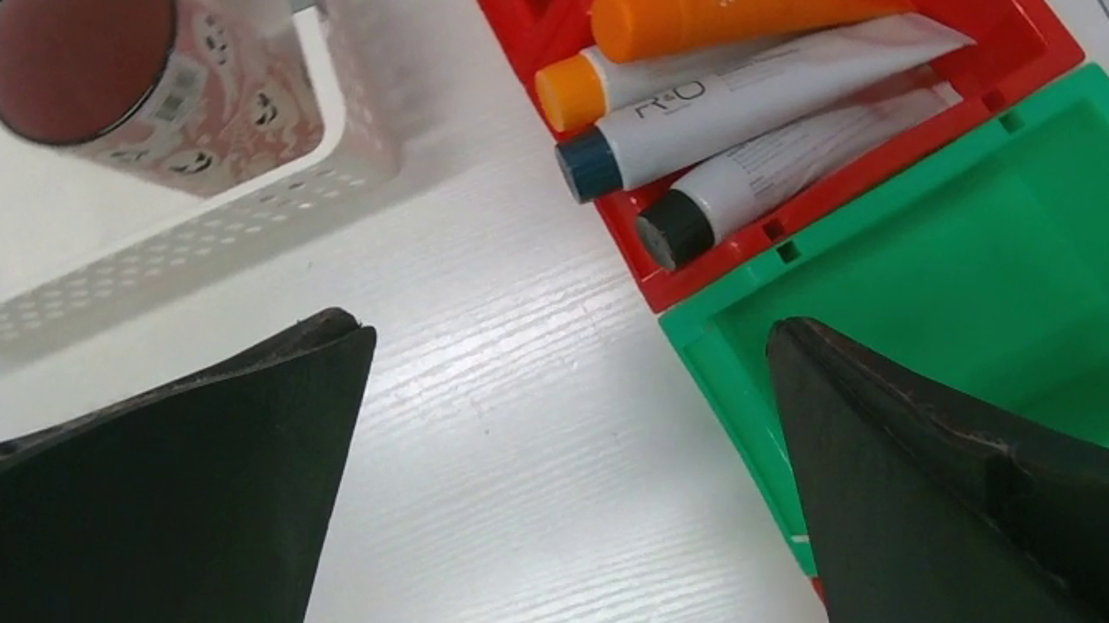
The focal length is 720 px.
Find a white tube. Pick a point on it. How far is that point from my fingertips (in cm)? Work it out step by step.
Where the fingertips would meet: at (567, 323), depth ~ 14.9 cm
White tube: at (718, 110), depth ~ 28.0 cm
Forward = object depth - fingertip depth = 28.0 - 14.9 = 13.1 cm
Right of the fingertips ~ 5.7 cm
Down from the fingertips ~ -6.7 cm
Distance = sqrt(forward**2 + right**2 + down**2) = sqrt(13.1**2 + 5.7**2 + (-6.7)**2) = 15.8 cm
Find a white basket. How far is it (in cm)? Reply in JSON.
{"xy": [7, 254], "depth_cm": 40.3}
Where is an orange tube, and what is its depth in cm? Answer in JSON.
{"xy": [660, 15], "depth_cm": 25.9}
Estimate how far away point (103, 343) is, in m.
0.389
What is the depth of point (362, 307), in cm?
36.7
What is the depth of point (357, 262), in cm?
37.0
